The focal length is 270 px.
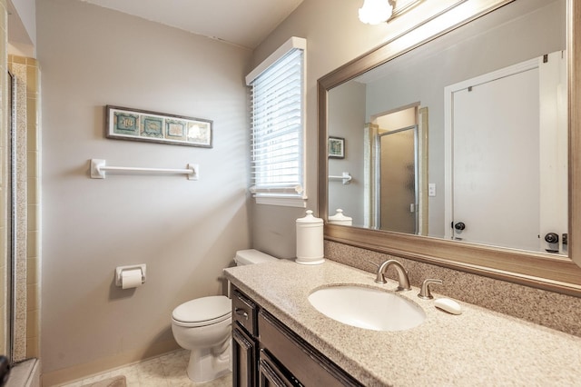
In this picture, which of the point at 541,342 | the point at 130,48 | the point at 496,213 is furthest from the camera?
the point at 130,48

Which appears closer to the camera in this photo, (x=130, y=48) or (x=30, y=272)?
(x=30, y=272)

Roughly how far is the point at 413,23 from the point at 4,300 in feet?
6.50

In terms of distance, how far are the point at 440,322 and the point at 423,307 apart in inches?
4.2

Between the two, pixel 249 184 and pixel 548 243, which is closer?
pixel 548 243

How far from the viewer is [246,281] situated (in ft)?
3.96

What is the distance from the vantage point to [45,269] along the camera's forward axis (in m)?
1.72

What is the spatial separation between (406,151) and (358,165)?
0.29 metres

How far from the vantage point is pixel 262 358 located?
41.6 inches

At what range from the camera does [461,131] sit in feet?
3.27

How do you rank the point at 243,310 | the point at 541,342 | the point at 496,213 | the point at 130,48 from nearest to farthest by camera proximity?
1. the point at 541,342
2. the point at 496,213
3. the point at 243,310
4. the point at 130,48

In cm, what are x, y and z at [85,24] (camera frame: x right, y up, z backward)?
(-138, 113, -183)

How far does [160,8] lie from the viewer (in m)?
1.89

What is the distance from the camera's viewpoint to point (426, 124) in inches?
44.1

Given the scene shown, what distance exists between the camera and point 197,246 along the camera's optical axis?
7.25ft

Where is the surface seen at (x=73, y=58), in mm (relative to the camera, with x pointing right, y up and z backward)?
(-1432, 888, -1794)

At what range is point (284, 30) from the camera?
2.00 meters

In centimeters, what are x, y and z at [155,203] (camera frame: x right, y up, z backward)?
(-101, -8, -205)

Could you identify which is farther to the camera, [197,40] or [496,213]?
[197,40]

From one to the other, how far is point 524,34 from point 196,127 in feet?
6.56

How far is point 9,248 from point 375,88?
2074 millimetres

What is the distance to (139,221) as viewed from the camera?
199 centimetres

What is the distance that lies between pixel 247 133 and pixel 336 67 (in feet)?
3.69
